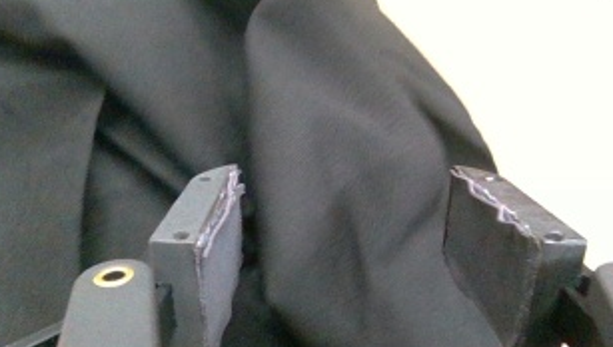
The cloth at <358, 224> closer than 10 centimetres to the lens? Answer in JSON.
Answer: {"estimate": false}
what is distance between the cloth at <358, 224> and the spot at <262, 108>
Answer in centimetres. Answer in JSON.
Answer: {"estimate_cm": 7.3}
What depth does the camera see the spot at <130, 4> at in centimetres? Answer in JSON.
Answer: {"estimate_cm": 21.0}
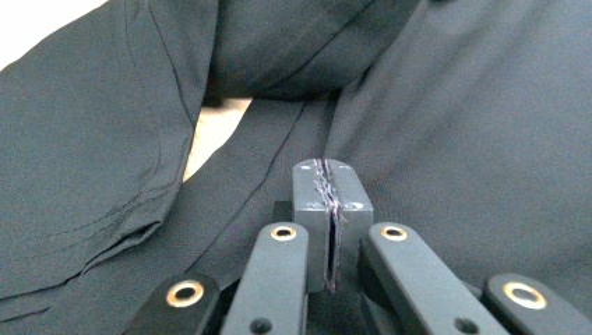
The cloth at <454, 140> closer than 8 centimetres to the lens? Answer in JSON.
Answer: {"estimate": false}
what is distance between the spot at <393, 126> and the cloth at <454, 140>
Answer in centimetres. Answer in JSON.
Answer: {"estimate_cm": 3.4}
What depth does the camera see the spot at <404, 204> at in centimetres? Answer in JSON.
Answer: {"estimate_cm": 15.2}
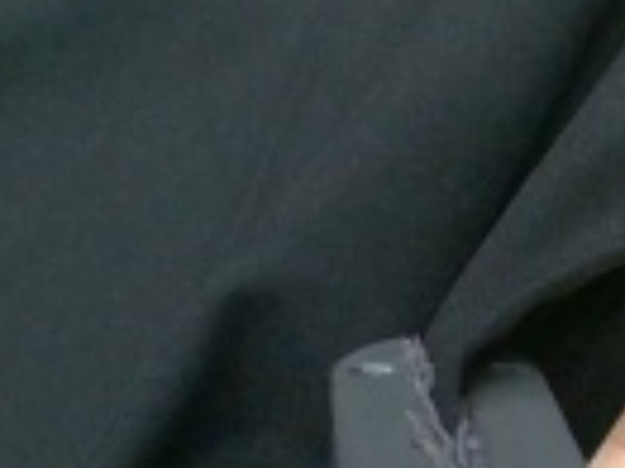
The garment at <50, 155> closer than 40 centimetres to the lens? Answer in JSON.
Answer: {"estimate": true}
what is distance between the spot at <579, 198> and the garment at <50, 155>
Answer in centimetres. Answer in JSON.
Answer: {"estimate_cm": 10.6}
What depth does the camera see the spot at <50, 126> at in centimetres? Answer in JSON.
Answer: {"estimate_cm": 20.2}
